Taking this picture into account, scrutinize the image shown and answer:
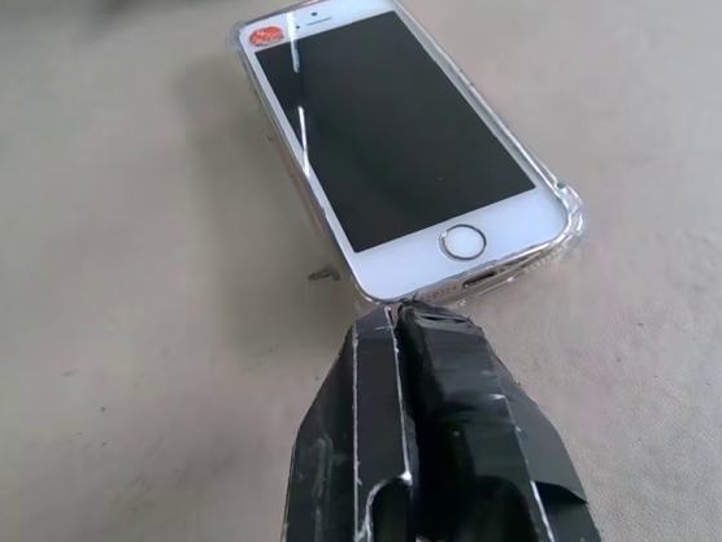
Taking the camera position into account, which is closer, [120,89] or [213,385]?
[213,385]

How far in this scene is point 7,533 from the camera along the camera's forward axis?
116 mm

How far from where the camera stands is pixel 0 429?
0.129 m

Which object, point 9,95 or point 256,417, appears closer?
point 256,417

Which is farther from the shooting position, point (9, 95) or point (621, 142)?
point (9, 95)

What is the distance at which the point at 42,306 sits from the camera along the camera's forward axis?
0.482 ft

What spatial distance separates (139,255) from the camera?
153mm

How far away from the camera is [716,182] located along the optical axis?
5.80 inches

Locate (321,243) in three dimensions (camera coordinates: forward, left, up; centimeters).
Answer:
(14.9, 1.2, 0.8)

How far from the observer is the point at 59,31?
21.1cm

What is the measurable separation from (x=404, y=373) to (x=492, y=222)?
0.068 metres

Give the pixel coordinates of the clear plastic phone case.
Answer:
(569, 207)

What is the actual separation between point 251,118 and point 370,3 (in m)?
0.059

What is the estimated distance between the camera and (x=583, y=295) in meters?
0.134

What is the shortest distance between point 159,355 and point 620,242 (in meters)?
0.128

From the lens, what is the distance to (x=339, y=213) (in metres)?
0.133

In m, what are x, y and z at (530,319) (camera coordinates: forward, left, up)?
(0.132, -0.043, -0.012)

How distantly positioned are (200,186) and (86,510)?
9.7 centimetres
